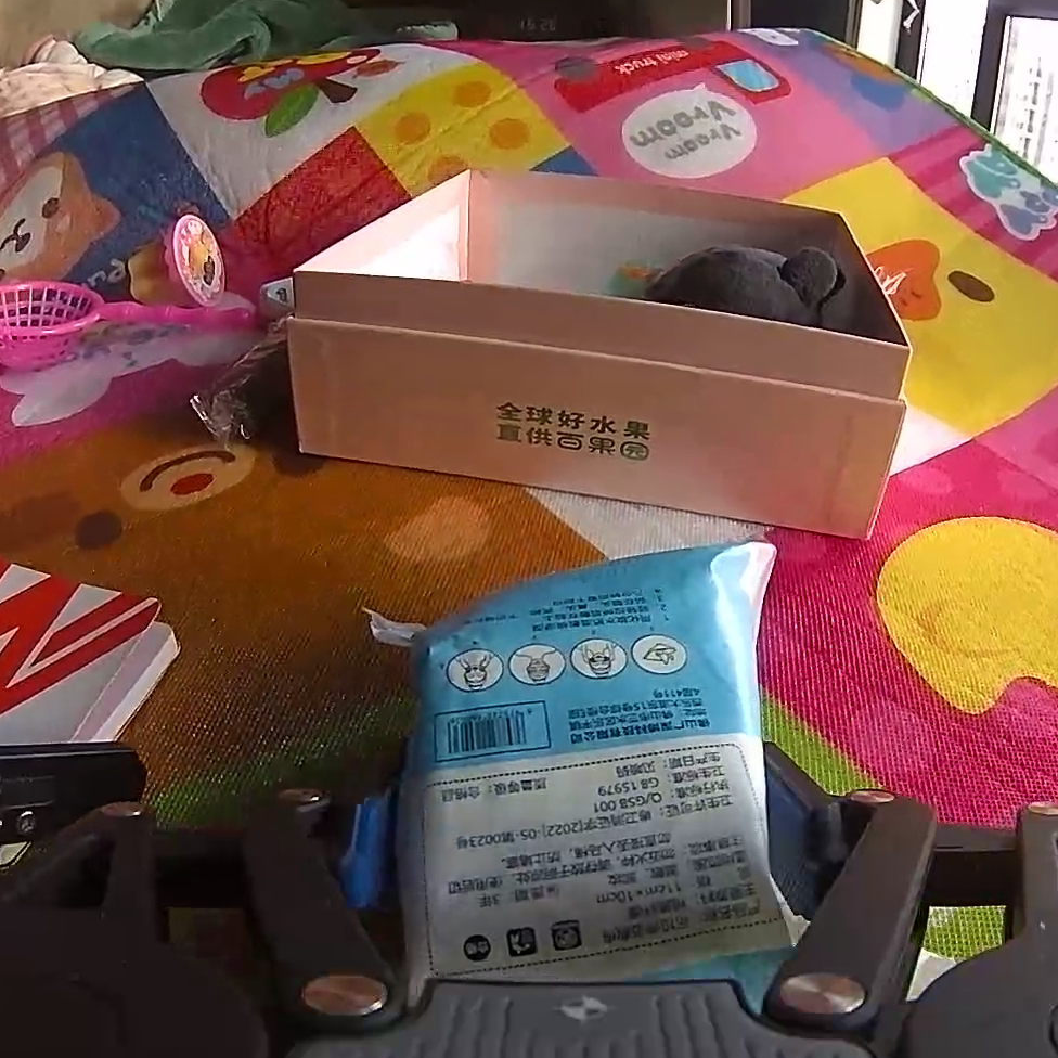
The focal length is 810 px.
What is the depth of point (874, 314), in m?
0.265
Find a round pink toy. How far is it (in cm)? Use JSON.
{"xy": [200, 257], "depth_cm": 39.1}
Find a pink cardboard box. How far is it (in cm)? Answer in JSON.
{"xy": [595, 420], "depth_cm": 24.6}
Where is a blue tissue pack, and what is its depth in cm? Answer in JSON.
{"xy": [595, 756], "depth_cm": 11.1}
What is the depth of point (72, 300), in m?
0.366
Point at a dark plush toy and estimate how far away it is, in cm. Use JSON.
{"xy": [763, 284], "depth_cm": 25.8}
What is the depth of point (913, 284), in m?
0.431
